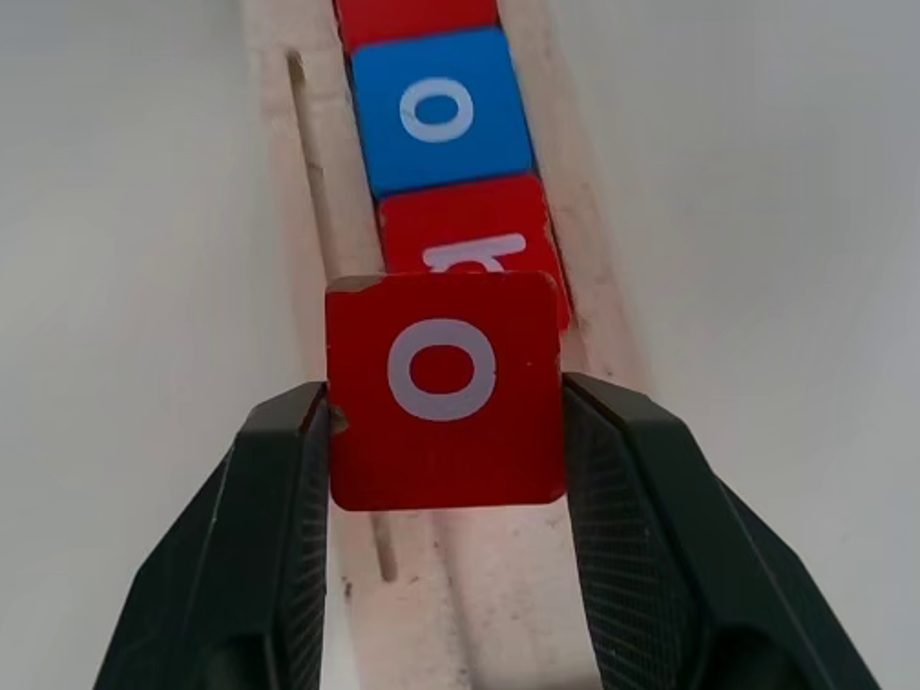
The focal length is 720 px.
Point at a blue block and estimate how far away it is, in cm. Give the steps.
Position in the image: (440, 106)
Endpoints: (360, 125), (519, 94)
Size in pixels = √((519 − 360)² + (125 − 94)²) = 162 px
True size ≈ 3.1 cm
Depth = focal length × true size ÷ size in pixels = 720 × 3.1 ÷ 162 = 13.8 cm
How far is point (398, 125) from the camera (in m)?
0.136
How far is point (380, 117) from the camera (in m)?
0.137
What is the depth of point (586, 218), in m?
0.135
